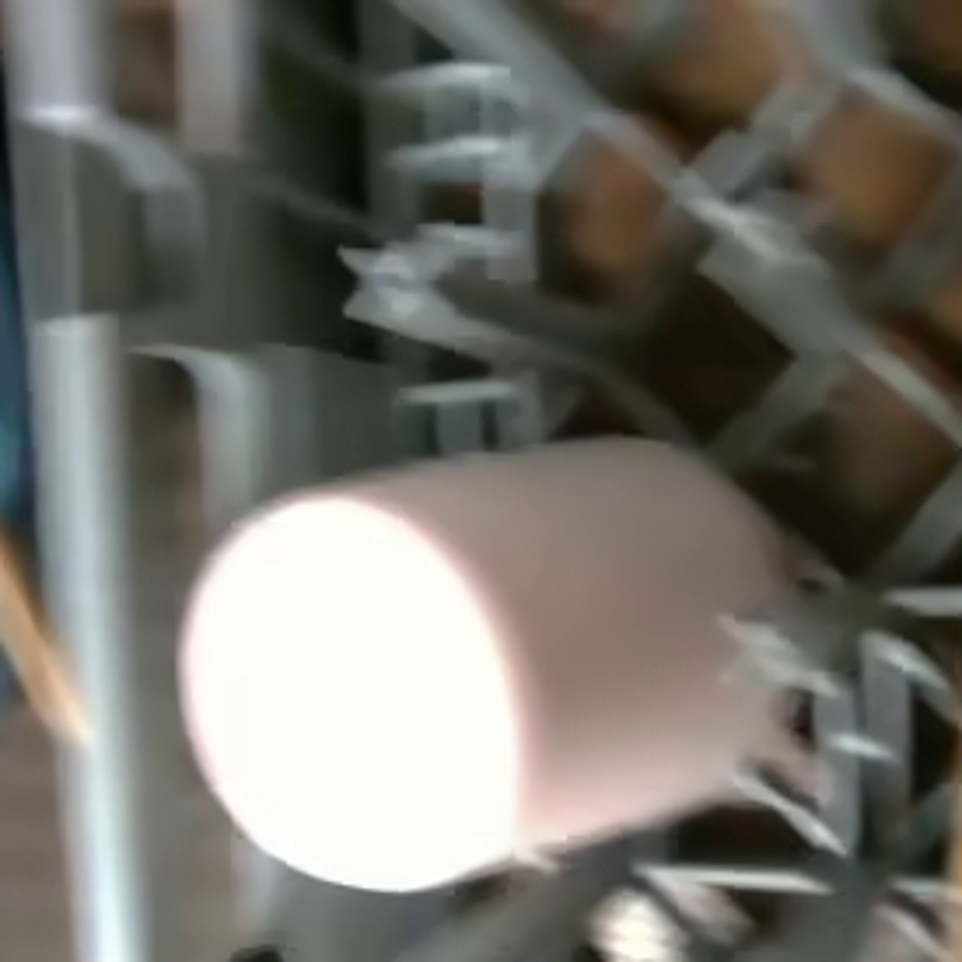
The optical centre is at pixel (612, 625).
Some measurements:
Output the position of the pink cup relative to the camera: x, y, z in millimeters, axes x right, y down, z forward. (-18, 9, 145)
